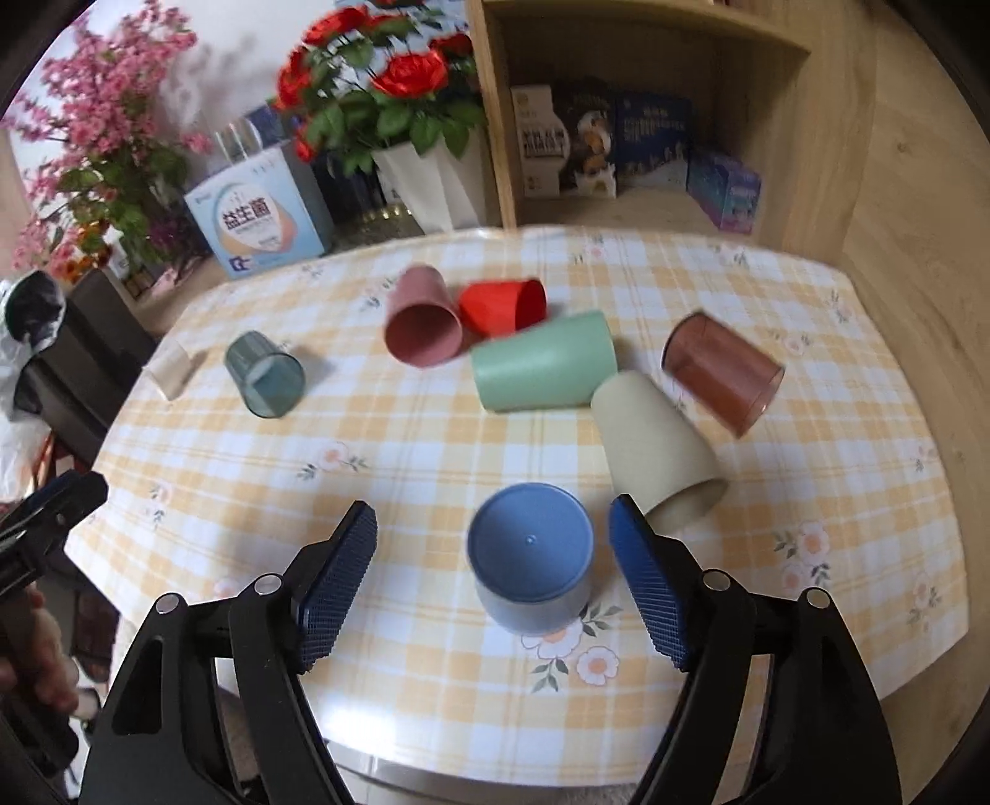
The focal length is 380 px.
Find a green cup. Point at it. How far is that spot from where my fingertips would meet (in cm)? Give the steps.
Where the fingertips would meet: pixel (491, 517), depth: about 12.9 cm
Green cup: pixel (555, 365), depth: about 27.4 cm
Ahead = object depth - fingertip depth = 27.4 - 12.9 = 14.5 cm
Right of the fingertips: about 4.8 cm
Down from the fingertips: about -7.1 cm
Total distance = sqrt(ahead^2 + right^2 + down^2) = sqrt(14.5^2 + 4.8^2 + (-7.1)^2) = 16.8 cm
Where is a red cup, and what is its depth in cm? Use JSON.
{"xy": [493, 308], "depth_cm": 33.3}
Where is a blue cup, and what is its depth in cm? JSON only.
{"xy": [531, 537], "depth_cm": 15.3}
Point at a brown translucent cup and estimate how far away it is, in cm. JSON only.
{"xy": [734, 378], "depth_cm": 24.3}
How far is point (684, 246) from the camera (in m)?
0.448
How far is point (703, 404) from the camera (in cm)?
28.2
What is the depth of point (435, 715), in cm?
18.7
